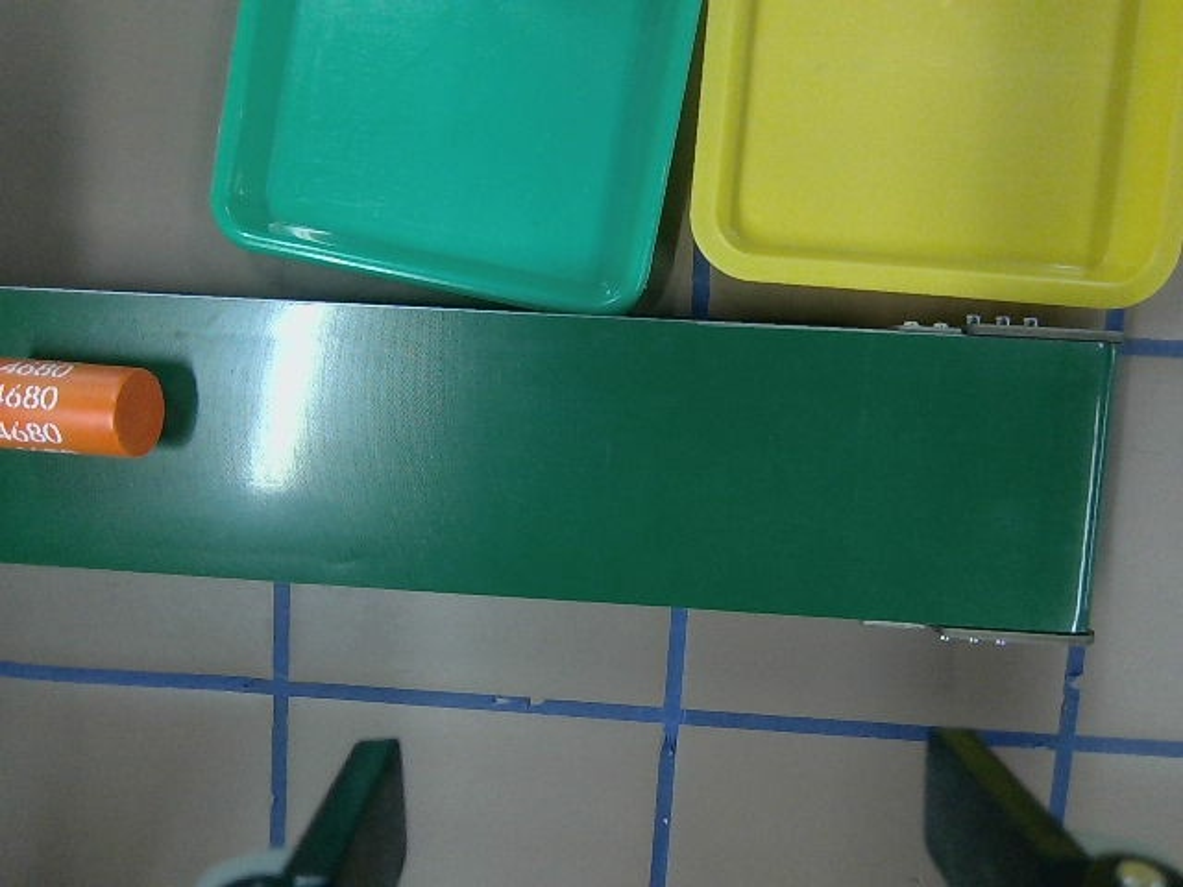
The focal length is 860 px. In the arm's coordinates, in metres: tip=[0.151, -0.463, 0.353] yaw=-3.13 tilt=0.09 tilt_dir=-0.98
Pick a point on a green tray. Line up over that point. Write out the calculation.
Green tray: pixel (463, 146)
Going straight down, the gripper lands at: (650, 537)
Error right in the picture ≈ -0.102 m
Error up in the picture ≈ 0.222 m
Picture right, in the arm's axes = (cos(yaw), sin(yaw)) = (cos(-3.13), sin(-3.13)) = (-1.000, -0.012)
Picture up, in the arm's axes = (-sin(yaw), cos(yaw)) = (0.012, -1.000)
Move = error right × picture right + error up × picture up = -0.102 × (-1.000, -0.012) + 0.222 × (0.012, -1.000) = (0.105, -0.221) m
Goal = tip + move = (0.151, -0.463) + (0.105, -0.221) = (0.256, -0.684) m
Length of the move = √(0.105² + (-0.221)²) = 0.245 m
Lined up already (within 0.02 m)? 0.245 ≥ 0.02, so no
